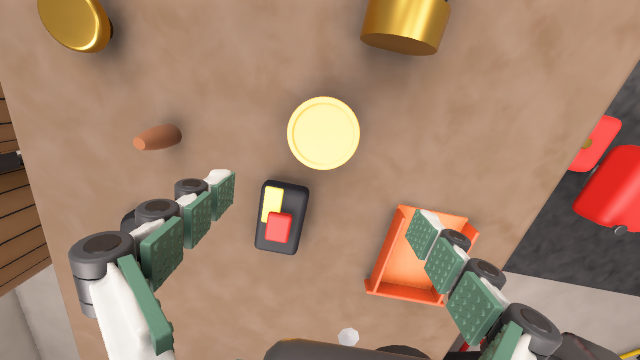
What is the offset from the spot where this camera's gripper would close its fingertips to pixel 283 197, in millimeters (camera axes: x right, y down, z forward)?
(-47, 5, 129)

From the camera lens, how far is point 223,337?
1.365 feet

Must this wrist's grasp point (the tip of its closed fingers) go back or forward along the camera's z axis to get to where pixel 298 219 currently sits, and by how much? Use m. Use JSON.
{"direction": "forward", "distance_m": 0.141}

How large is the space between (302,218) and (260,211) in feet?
0.175

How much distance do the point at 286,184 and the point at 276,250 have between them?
93 millimetres

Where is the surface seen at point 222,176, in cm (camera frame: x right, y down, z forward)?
(-5.5, -0.2, 12.9)

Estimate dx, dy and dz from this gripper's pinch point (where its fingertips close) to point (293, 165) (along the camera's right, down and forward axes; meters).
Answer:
(-0.037, -0.035, 0.142)

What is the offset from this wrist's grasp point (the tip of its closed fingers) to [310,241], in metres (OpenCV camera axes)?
(-0.017, 0.073, 0.185)

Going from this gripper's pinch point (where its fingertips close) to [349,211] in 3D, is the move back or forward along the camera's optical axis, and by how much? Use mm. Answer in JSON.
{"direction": "forward", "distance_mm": 166}

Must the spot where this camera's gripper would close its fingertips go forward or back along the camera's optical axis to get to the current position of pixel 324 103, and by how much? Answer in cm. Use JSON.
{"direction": "forward", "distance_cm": 6.6}

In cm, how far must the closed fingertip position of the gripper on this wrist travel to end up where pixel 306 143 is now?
9.9

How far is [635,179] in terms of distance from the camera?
2.209 feet

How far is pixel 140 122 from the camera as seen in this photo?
0.899 ft

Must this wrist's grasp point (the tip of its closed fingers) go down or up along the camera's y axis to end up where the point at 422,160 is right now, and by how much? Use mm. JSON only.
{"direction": "up", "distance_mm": 41}

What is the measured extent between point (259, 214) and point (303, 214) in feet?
0.183

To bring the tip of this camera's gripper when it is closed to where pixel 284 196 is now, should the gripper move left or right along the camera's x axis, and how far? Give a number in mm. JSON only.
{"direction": "left", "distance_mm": 46}

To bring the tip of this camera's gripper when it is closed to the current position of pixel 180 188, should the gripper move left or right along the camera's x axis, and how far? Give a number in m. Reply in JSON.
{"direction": "left", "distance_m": 0.069}

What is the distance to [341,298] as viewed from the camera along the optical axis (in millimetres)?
375

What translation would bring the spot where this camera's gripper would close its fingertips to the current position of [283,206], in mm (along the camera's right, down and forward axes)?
(-48, 16, 134)

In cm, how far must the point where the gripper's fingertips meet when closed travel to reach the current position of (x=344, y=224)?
18.2
